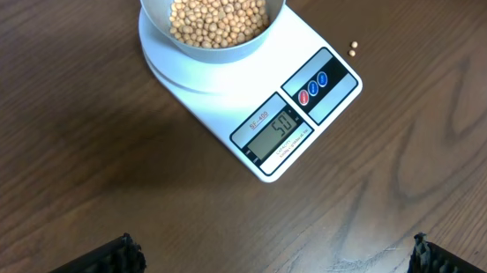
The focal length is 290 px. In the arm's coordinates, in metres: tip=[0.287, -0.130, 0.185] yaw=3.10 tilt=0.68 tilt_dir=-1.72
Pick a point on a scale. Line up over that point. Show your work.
Scale: at (267, 99)
Spot straight below the gripper: (259, 232)
Offset right in the picture ≈ 0.004 m
Offset up in the picture ≈ 0.127 m
Picture right, in the arm's axes = (cos(yaw), sin(yaw)) = (cos(3.10), sin(3.10)) = (-0.999, 0.042)
Picture up, in the arm's axes = (-sin(yaw), cos(yaw)) = (-0.042, -0.999)
Move = offset right · picture right + offset up · picture up = 0.004 · (-0.999, 0.042) + 0.127 · (-0.042, -0.999) = (-0.009, -0.127) m
New position = tip + move = (0.287, -0.130) + (-0.009, -0.127) = (0.278, -0.257) m
Distance to move = √((-0.009)² + (-0.127)²) = 0.127 m
Lined up already (within 0.02 m)? 0.127 ≥ 0.02, so no
